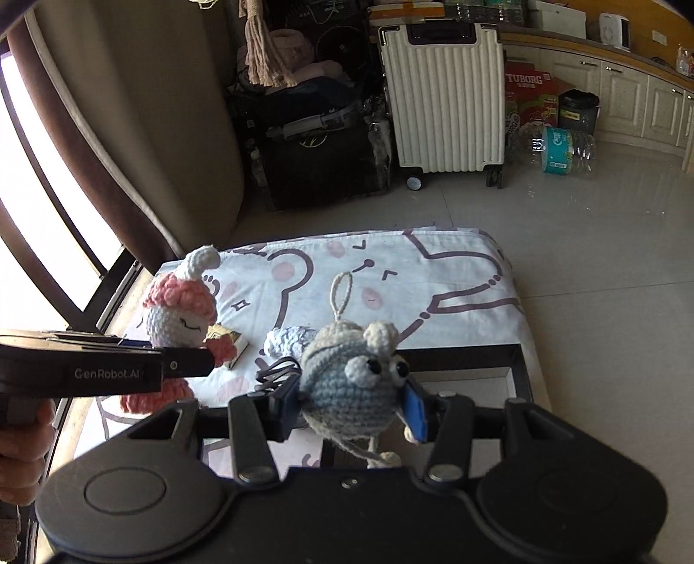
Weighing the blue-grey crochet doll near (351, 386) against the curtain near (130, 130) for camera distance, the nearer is the blue-grey crochet doll.
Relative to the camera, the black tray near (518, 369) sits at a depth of 29.9cm.
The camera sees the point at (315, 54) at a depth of 103.8cm.
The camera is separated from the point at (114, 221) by 55.1cm.
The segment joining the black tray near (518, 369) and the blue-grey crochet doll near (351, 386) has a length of 25.3cm.
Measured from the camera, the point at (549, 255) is 69.7cm away.
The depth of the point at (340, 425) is 11.7cm.
